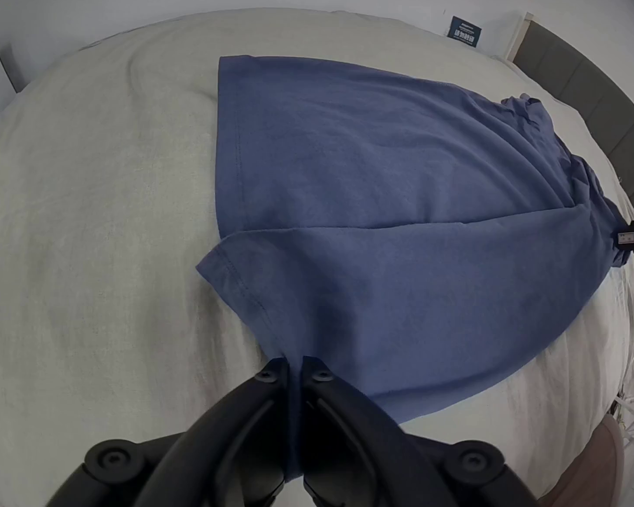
Q1. How much greater is the camera distance to the point at (132, 169) than to the point at (161, 324) in centimetres? Return JSON.
A1. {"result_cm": 4}

Q2. In this picture, how far from the camera is the point at (420, 189) in centimetres? Return JSON.
A2. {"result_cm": 20}

Q3. Roughly how much farther back than the point at (99, 323) is the point at (253, 147) in centimetres? Return JSON.
A3. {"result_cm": 6}

Q4. the depth at the point at (242, 410) in centimetres? Return JSON.
A4. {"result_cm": 7}

Q5. Find the depth of the point at (380, 161). I need it in centimetres. Return JSON.
A5. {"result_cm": 20}

Q6. How distant is the point at (420, 189) from the point at (161, 324) in centimetres? Return JSON.
A6. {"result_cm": 22}

Q7. How far is it from the point at (132, 169) over to the point at (253, 147) in centimetres? Return JSON.
A7. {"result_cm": 12}

Q8. Measure the point at (380, 161) to the point at (242, 410), straight line. I need it in centimetres. Return JSON.
A8. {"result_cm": 20}

